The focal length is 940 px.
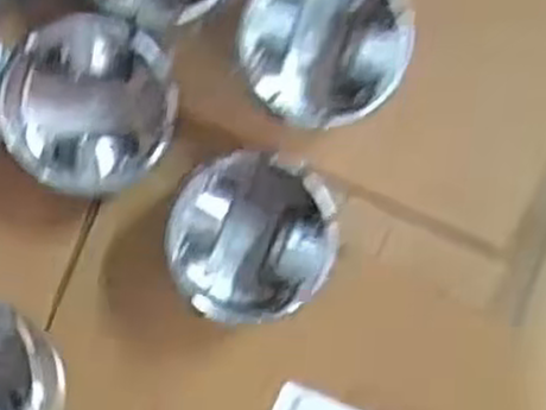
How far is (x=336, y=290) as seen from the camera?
2.156 feet

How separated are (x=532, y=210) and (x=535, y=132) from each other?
5.4cm

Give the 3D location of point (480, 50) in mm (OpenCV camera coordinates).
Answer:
(141, -105, 656)

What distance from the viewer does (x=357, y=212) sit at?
65.6cm

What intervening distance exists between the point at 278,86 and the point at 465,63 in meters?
0.135

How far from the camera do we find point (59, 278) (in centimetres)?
63.0

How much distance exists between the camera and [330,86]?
61.2cm

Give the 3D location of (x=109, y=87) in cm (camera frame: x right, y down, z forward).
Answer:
(-10.4, -7.5, 60.0)

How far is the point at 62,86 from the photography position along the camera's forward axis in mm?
593

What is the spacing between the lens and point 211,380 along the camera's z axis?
65.7 centimetres

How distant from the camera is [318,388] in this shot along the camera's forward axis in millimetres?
657

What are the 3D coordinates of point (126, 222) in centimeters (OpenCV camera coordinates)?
(-9.9, 1.2, 63.0)

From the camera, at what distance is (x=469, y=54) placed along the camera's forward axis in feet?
2.147

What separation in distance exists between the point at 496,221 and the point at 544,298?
0.065m

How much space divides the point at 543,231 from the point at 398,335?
0.406 ft

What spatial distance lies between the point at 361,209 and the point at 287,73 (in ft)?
0.367

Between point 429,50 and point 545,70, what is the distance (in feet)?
0.258

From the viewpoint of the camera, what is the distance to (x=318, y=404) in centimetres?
65.3
